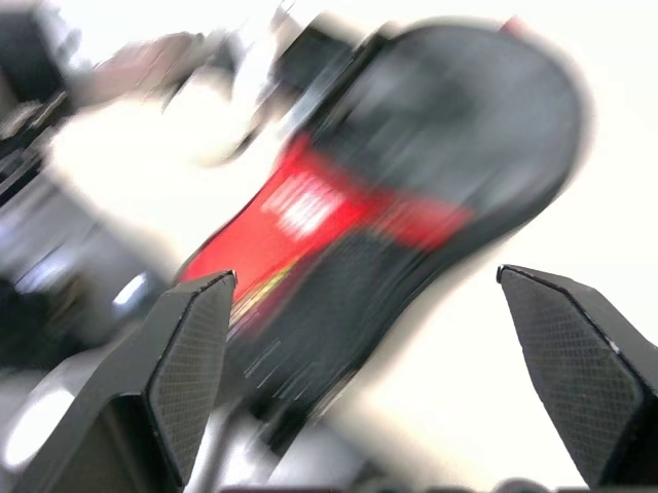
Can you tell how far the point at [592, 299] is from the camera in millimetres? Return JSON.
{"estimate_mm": 76}
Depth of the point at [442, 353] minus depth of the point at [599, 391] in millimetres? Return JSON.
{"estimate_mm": 170}
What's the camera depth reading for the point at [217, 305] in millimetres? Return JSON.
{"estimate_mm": 93}
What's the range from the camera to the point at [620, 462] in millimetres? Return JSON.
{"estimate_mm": 64}
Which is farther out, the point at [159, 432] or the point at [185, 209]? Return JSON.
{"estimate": "point at [185, 209]"}
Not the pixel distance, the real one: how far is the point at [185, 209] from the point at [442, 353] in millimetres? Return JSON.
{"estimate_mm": 223}
